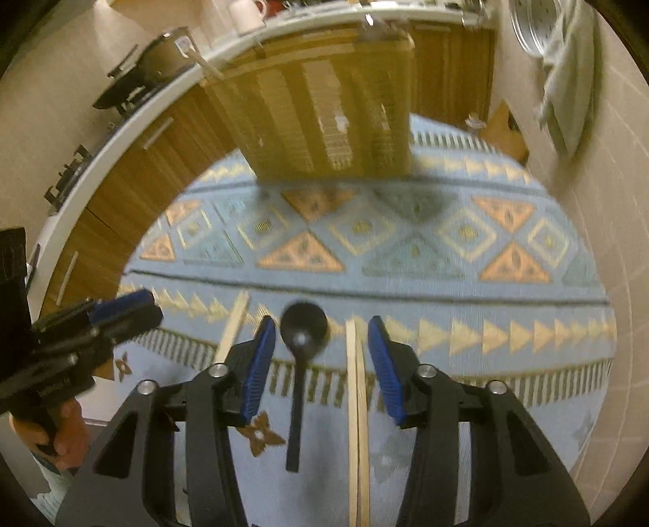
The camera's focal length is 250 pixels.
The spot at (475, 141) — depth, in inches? 9.9
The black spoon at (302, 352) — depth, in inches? 7.2
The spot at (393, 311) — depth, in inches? 7.5
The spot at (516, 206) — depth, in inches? 7.9
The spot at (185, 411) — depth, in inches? 2.4
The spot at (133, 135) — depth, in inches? 18.1
